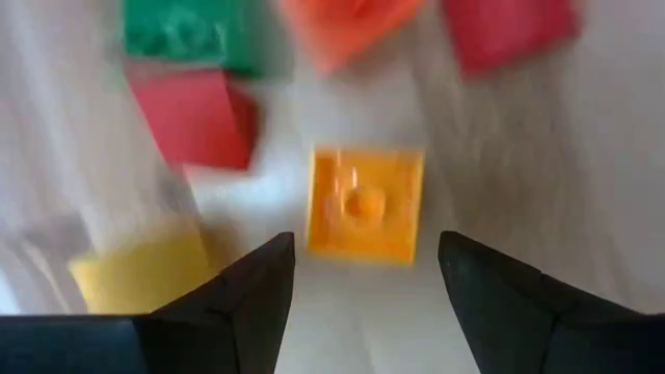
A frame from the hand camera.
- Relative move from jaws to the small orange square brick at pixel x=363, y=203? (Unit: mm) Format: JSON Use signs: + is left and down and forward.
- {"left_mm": 2, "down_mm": -15, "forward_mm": 1}
